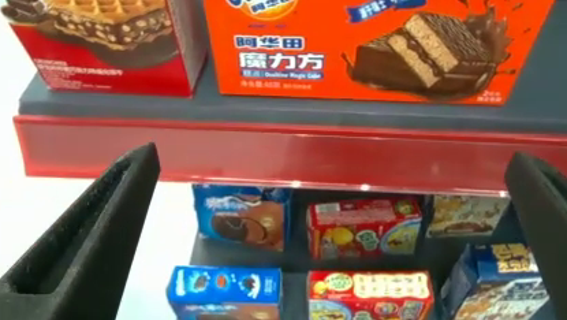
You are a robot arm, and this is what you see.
Which of the surface at <92, 8> or the surface at <55, 263> is the shorter distance from the camera?
Answer:
surface at <55, 263>
Is the surface at <328, 133> or the surface at <284, 308> the nearer one?
Answer:
surface at <328, 133>
The surface at <232, 86> — depth in cm? Leave out the unit.
Answer:
26.7
If I'm looking through this camera, how far away is the surface at <316, 43> in cm? Leave out the unit.
Answer:
24.2
What's the camera's distance to the surface at <92, 302> in cm? Leave out the unit.
Answer:
8.8
